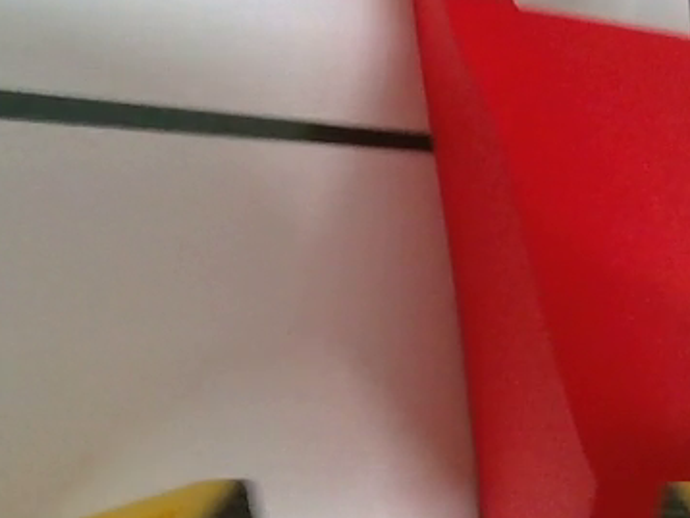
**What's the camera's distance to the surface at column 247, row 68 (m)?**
0.126m.

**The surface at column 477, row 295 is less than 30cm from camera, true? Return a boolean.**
True

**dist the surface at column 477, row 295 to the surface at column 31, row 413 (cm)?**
7.4cm.

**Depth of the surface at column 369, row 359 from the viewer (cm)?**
13.6cm.

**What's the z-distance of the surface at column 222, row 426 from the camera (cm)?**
12.0cm.

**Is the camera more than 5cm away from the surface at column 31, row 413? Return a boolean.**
True

